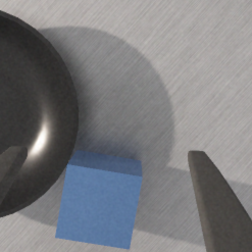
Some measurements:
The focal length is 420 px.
The distance between the lens and the block at (99, 199) is 258 millimetres.
The spot at (26, 29) appears at a camera distance of 261 millimetres.
The Euclidean distance from the spot at (219, 12) to the block at (99, 199) measures 149 millimetres.
In the real scene, the spot at (26, 29) and the spot at (183, 183) are separated by 149 millimetres, point to point.
